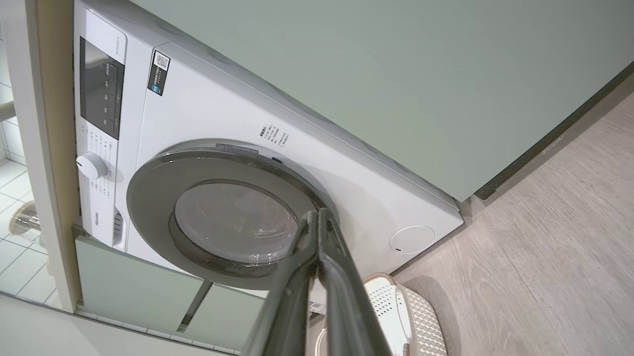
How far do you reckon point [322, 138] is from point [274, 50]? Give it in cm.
roughly 16.2 cm
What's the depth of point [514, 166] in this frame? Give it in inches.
I'd say 19.6 in.
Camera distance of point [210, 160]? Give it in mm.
429 mm.
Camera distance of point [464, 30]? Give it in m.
Point [464, 30] sits about 0.339 m away.
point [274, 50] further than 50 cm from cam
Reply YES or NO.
NO
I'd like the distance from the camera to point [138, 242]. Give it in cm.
About 63.5 cm from the camera.
